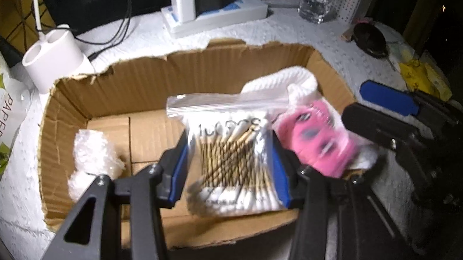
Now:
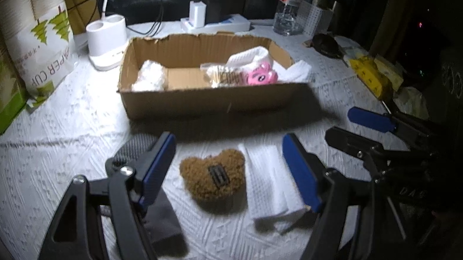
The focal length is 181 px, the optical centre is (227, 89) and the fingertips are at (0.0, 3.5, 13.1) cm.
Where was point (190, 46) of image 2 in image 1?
[157, 75]
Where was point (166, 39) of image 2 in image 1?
[108, 73]
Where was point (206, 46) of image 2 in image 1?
[190, 70]
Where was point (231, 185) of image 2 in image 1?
out of view
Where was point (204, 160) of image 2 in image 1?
out of view
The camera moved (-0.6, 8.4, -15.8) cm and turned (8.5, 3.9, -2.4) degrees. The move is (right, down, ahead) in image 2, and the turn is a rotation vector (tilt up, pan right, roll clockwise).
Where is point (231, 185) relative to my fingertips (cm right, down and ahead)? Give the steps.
Match in image 1: out of view, so can't triangulate
Estimated depth ≈ 16.7 cm
Right of the camera ≈ 0.4 cm
Down from the camera ≈ 9.9 cm
From the fingertips = (right, down, depth) − fingertips = (0.4, 9.9, 16.7) − (0.0, 3.5, 13.1) = (0.4, 6.4, 3.6) cm
Between the fingers? no
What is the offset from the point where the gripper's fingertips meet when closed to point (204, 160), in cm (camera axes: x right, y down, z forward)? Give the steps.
Match in image 1: out of view, so can't triangulate
Estimated depth ≈ 18.3 cm
Right of the camera ≈ -2.5 cm
Down from the camera ≈ 7.7 cm
From the fingertips = (right, down, depth) − fingertips = (-2.5, 7.7, 18.3) − (0.0, 3.5, 13.1) = (-2.5, 4.2, 5.2) cm
Between the fingers? no
